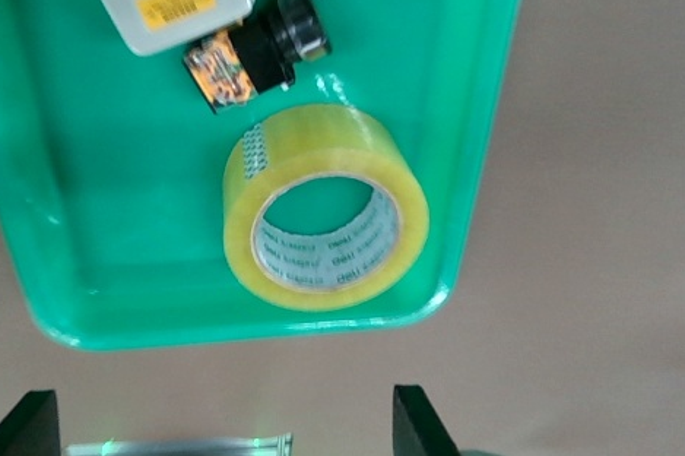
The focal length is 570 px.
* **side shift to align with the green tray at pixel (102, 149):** 8 centimeters to the left
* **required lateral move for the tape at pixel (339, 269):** Right
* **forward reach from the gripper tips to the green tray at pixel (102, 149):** 16 centimeters
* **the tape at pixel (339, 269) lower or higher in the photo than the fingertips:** Higher
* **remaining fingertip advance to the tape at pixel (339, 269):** 18 centimeters
